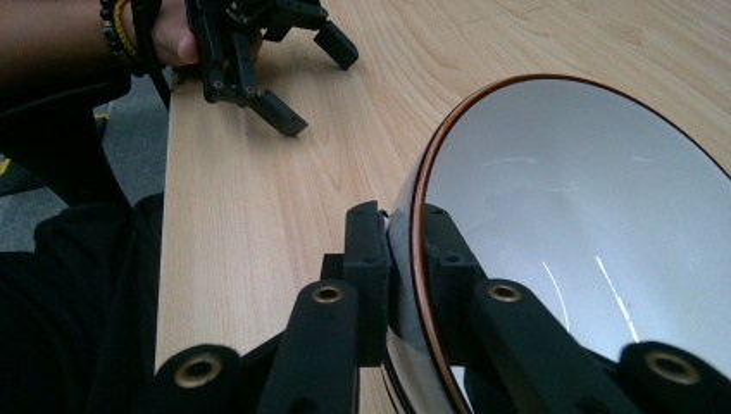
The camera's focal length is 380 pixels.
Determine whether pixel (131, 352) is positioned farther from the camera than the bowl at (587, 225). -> yes
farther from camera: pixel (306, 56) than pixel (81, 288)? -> yes
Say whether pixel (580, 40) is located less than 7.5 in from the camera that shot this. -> no
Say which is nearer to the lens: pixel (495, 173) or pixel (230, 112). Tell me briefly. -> Between pixel (495, 173) and pixel (230, 112), the one that comes first in depth is pixel (495, 173).
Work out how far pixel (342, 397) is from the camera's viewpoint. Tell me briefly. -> From the lens, pixel (342, 397) is about 1.9 in away.
